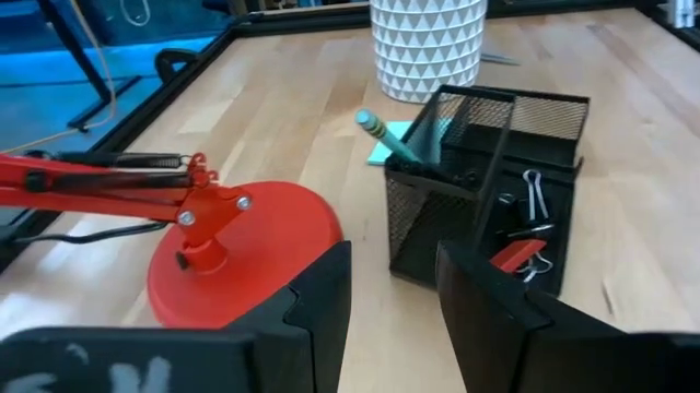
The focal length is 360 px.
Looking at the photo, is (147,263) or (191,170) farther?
(147,263)

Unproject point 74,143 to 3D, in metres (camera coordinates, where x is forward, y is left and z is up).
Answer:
(2.104, 1.671, 0.341)

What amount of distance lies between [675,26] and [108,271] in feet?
2.47

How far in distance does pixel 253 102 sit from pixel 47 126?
2.71m

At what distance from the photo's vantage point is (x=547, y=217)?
0.803 feet

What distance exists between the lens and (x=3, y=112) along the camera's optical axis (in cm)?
258.9

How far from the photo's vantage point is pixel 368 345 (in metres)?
0.22

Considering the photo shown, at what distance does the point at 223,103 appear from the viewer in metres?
0.49

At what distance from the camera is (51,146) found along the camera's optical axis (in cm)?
211.7

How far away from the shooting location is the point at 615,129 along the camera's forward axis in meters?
0.35

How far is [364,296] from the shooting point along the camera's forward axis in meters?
0.25

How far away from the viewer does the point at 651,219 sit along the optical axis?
26.6 cm

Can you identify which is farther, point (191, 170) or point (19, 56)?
point (19, 56)

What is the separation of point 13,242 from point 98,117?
8.283 ft

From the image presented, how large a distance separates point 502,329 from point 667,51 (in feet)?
1.94

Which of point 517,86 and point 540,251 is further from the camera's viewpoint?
point 517,86

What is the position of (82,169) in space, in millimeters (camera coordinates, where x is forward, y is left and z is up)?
(174, 135, 15)
